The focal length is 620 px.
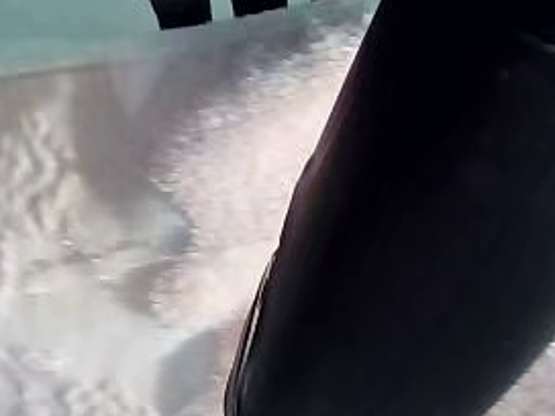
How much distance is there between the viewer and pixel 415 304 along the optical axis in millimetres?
58

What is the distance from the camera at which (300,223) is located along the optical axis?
0.064 metres

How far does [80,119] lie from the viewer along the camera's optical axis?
173 millimetres

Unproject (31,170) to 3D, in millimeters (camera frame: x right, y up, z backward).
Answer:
(-69, 11, -178)

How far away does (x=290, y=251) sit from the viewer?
0.216 ft

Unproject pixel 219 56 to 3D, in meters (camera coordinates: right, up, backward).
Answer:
(-0.014, 0.037, -0.148)

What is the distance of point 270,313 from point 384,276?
0.057 feet

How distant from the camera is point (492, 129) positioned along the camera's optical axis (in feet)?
0.154

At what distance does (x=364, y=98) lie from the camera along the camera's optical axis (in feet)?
0.177

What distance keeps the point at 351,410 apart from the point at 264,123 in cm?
8.7

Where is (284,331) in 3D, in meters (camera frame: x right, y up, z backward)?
(0.001, -0.013, -0.068)

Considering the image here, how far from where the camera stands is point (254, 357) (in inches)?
2.94

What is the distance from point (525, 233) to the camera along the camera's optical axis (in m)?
0.051

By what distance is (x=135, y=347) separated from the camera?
165 mm
